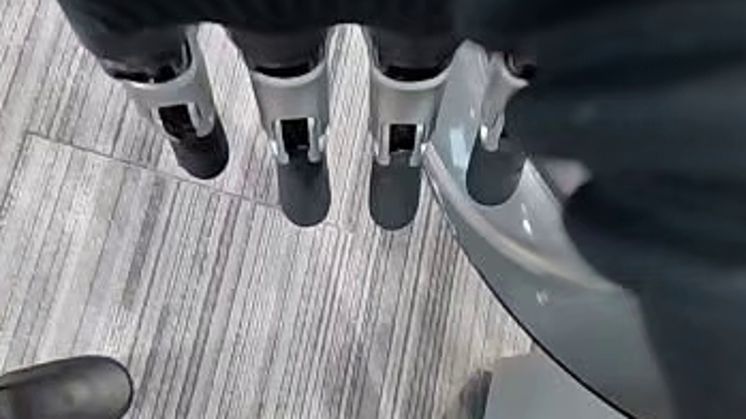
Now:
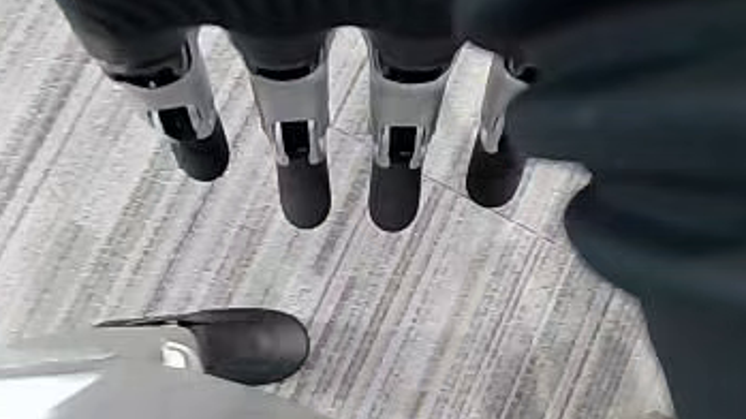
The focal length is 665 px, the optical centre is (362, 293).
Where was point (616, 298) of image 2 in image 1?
[423, 273]
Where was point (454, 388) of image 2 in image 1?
[290, 391]
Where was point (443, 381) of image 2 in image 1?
[278, 388]
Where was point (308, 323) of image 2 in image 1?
[128, 362]
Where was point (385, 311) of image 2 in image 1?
[207, 331]
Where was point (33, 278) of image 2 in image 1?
out of view
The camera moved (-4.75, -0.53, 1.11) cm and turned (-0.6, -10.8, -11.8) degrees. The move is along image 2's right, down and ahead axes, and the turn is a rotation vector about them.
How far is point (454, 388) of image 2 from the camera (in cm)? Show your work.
In image 1: (290, 391)
Lens distortion: small
Without the rotation = (290, 391) rotated by (0.6, 10.8, 11.8) degrees = (397, 380)
Shift in x = 397 - 454 = -57 px
Pixels from centre = 397 - 362 = 35 px
Depth = (focal length × move right - pixels from centre × move ahead) / shift = (665 × (-4.75) - 35 × 1.11) / (-57) = (-3158.75 - 38.85) / (-57) = -3197.6 / (-57) = 56.1 cm
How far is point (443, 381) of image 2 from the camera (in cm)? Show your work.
In image 1: (278, 388)
Lens distortion: small
Without the rotation = (278, 388) rotated by (0.6, 10.8, 11.8) degrees = (386, 374)
Shift in x = 386 - 443 = -57 px
Pixels from centre = 386 - 362 = 24 px
Depth = (focal length × move right - pixels from centre × move ahead) / shift = (665 × (-4.75) - 24 × 1.11) / (-57) = (-3158.75 - 26.64) / (-57) = -3185.39 / (-57) = 55.9 cm
